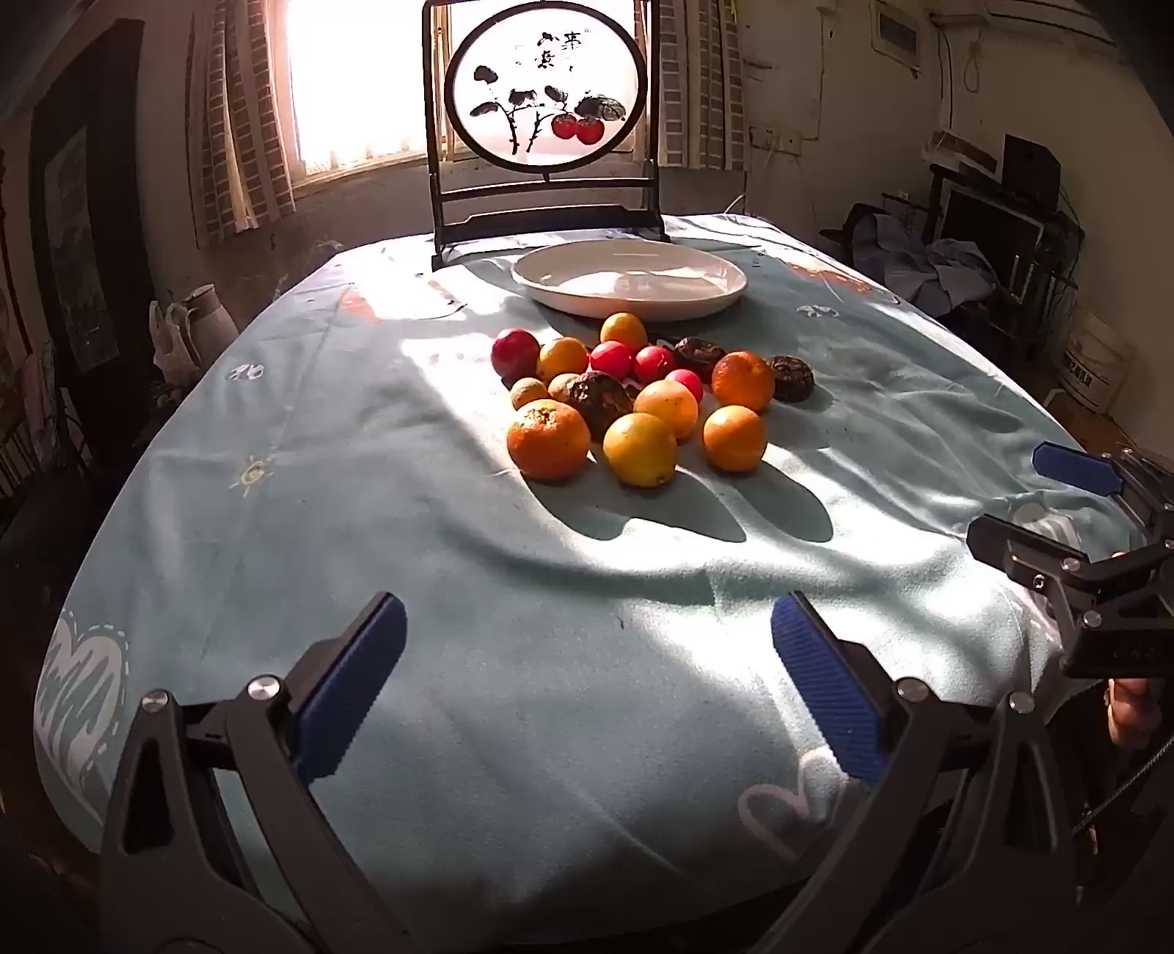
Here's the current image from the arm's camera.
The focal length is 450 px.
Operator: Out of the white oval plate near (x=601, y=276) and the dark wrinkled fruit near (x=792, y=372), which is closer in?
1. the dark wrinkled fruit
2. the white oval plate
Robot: 1. the dark wrinkled fruit
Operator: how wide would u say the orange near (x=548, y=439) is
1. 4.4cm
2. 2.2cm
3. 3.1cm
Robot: 1. 4.4cm
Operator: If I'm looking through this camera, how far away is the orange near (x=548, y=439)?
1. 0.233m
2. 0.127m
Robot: 1. 0.233m
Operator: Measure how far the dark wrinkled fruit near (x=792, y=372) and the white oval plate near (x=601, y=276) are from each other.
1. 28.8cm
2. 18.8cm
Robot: 1. 28.8cm
